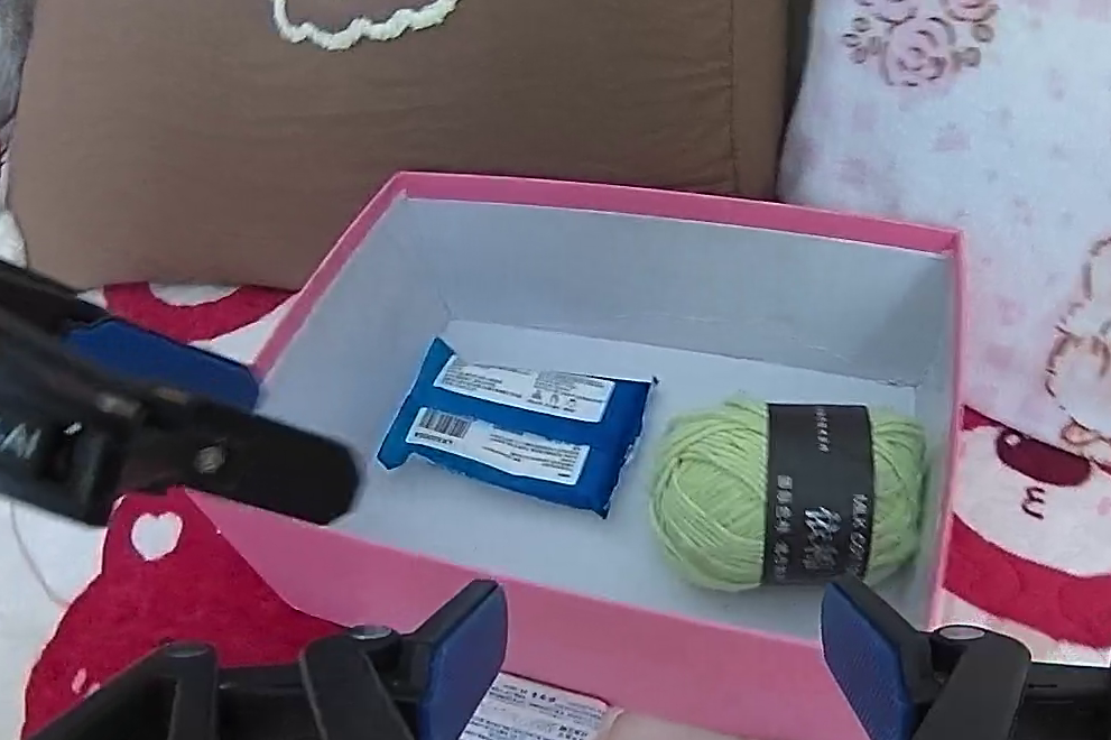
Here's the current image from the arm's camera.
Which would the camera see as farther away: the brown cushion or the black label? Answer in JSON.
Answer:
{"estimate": "brown cushion"}
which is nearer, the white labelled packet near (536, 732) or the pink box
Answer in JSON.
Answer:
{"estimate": "pink box"}
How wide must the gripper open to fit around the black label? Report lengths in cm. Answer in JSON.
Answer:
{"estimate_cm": 4.3}
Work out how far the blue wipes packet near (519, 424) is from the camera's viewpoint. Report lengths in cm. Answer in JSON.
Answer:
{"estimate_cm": 41.2}
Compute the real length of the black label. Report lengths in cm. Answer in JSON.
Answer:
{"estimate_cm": 7.4}
